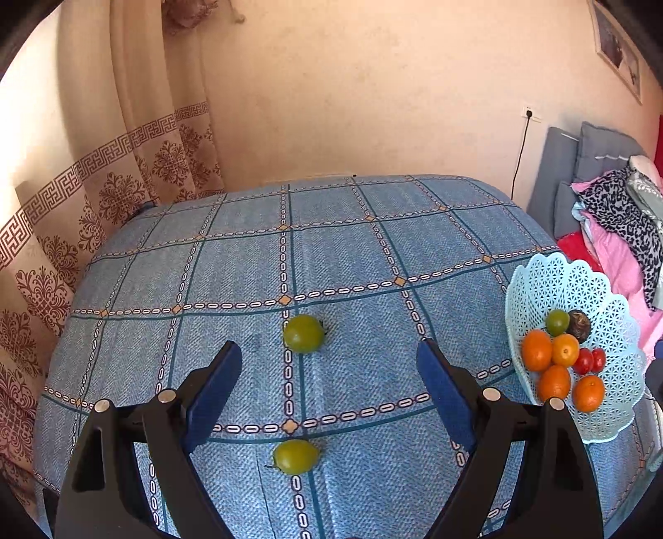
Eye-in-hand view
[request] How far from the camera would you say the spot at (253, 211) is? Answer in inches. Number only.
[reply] 16
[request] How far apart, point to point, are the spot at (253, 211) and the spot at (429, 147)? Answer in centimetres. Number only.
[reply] 96
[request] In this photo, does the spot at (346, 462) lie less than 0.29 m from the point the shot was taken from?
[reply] yep
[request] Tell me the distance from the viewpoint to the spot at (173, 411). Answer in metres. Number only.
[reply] 0.06
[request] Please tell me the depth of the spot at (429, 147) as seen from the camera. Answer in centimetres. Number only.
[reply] 99
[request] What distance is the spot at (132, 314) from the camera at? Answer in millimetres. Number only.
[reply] 243
